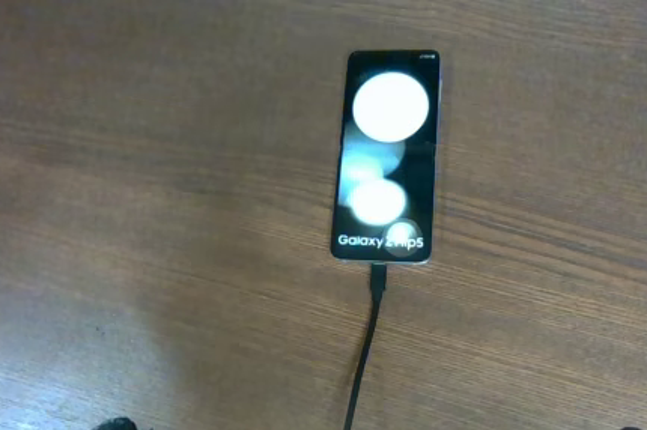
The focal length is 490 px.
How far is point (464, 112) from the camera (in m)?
0.36
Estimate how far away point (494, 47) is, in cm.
37.4
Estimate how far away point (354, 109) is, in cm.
36.6
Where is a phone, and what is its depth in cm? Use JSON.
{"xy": [381, 232], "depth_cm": 34.3}
